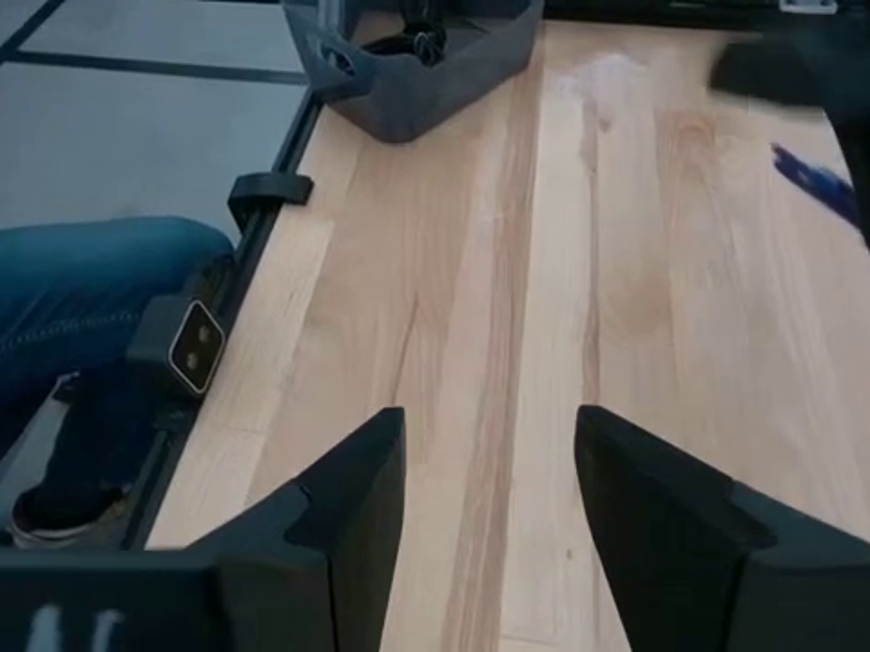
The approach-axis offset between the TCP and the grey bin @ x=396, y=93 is 36.8 centimeters.
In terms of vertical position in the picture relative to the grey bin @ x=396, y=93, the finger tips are further down.
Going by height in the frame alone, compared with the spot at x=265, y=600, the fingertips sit higher.
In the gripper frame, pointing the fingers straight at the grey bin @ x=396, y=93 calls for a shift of 3.7 centimeters to the left and 6.8 centimeters up.
